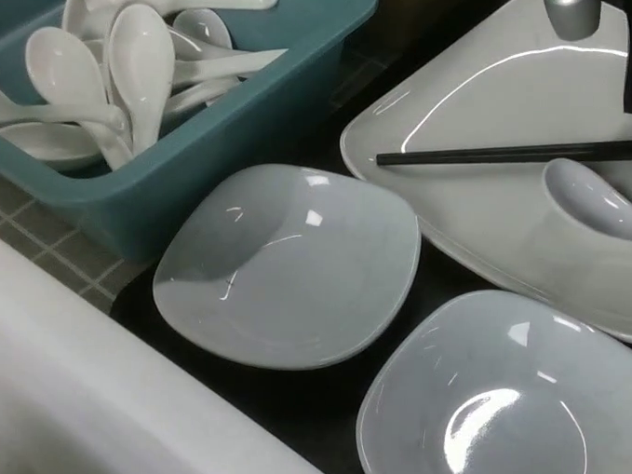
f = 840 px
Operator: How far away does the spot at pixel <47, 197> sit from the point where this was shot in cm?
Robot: Its depth is about 41 cm.
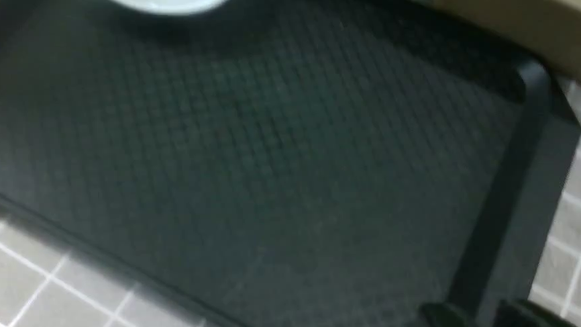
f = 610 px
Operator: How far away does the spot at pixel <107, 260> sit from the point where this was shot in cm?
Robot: Its depth is about 37 cm.
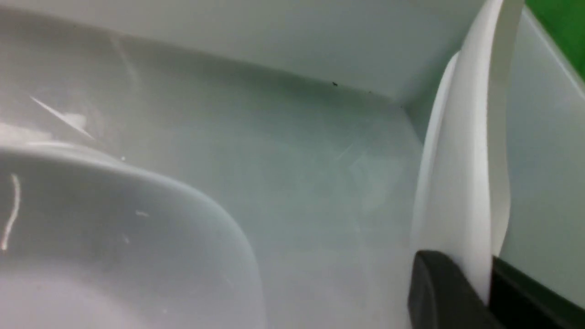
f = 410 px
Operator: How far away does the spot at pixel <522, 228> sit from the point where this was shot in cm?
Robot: Its depth is about 36 cm.
